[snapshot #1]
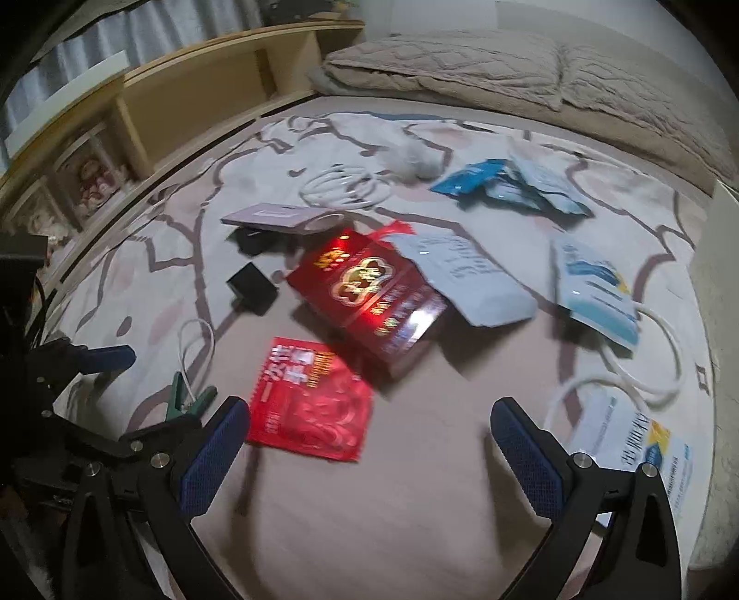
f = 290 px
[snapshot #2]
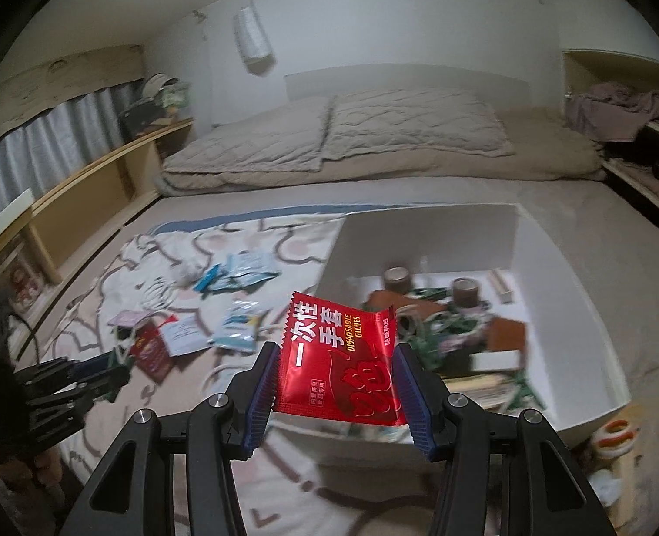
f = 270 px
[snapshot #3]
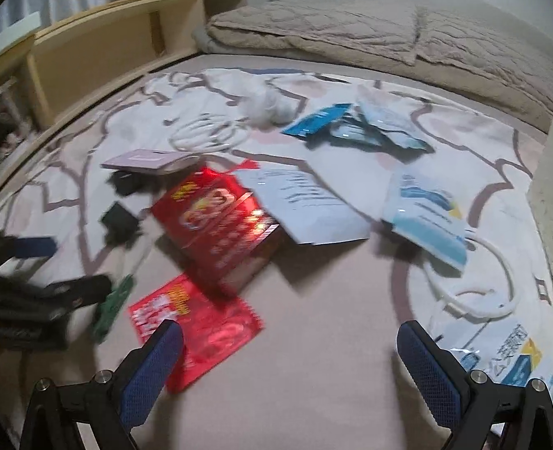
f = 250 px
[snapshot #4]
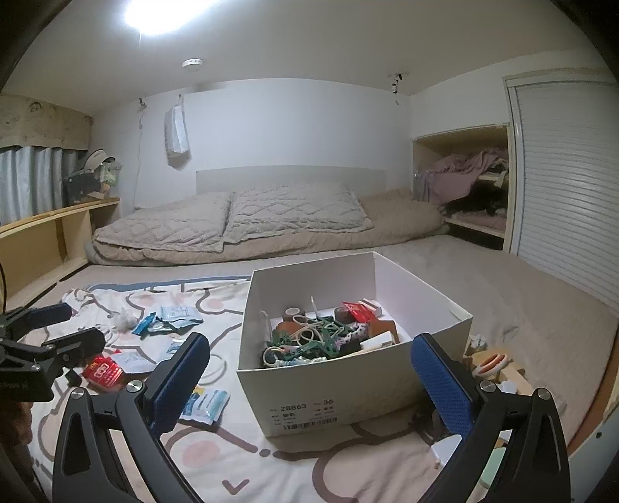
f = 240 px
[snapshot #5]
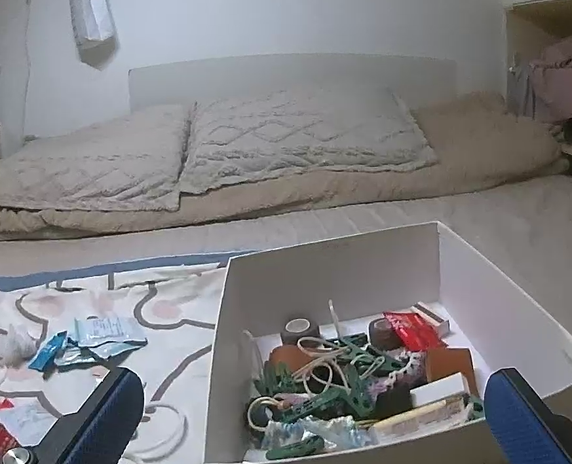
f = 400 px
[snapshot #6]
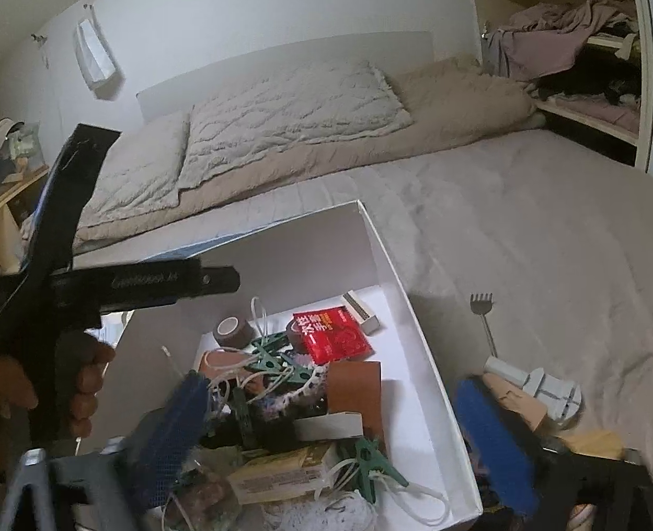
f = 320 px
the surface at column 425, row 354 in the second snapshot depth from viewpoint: 255 millimeters
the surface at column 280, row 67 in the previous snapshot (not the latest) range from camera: 1265 millimeters
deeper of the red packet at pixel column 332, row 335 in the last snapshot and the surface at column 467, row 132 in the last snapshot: the surface at column 467, row 132 in the last snapshot
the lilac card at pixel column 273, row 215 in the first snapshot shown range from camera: 238 millimeters
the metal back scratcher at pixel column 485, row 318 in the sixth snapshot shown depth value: 342 millimeters
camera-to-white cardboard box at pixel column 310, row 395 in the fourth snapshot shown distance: 213 millimeters
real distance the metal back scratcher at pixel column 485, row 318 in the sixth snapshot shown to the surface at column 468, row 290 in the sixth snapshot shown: 54 millimeters
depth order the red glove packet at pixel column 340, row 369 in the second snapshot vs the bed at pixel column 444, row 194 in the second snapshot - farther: the bed
